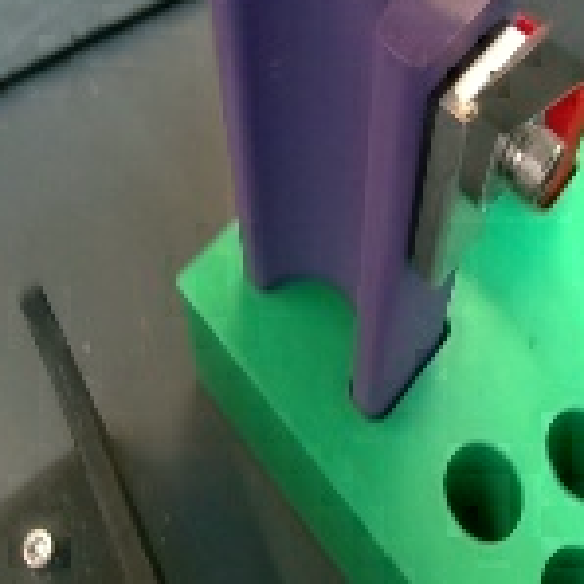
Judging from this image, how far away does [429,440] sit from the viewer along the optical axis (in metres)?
0.177

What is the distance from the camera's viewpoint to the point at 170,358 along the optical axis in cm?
24.8

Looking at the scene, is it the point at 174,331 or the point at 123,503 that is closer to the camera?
the point at 123,503

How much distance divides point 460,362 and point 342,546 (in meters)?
0.057

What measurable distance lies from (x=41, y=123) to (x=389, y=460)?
0.227m

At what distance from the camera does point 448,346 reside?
19.0 cm

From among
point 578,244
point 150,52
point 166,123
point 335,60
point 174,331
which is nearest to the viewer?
point 335,60

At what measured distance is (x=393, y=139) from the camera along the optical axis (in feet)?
0.377

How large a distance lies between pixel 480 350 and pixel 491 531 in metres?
0.045

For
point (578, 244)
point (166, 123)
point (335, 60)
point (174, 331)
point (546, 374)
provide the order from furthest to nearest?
point (166, 123), point (174, 331), point (578, 244), point (546, 374), point (335, 60)

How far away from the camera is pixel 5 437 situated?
23.5cm

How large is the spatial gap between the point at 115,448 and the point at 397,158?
15.7 cm

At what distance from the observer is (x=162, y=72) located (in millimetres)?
323

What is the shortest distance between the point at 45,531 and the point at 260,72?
13.7cm

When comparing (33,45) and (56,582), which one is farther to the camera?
(33,45)

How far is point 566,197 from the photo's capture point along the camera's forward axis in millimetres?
215

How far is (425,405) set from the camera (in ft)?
0.597

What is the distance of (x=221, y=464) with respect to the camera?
0.749ft

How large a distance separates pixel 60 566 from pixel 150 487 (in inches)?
1.37

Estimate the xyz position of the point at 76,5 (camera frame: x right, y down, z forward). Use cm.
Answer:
(-11.5, -11.5, 32.4)

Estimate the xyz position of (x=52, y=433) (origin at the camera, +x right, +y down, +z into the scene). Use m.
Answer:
(-0.090, 0.040, 0.236)

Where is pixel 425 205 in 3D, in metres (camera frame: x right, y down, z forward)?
(0.028, -0.014, 0.129)

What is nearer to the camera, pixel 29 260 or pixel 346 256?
pixel 346 256
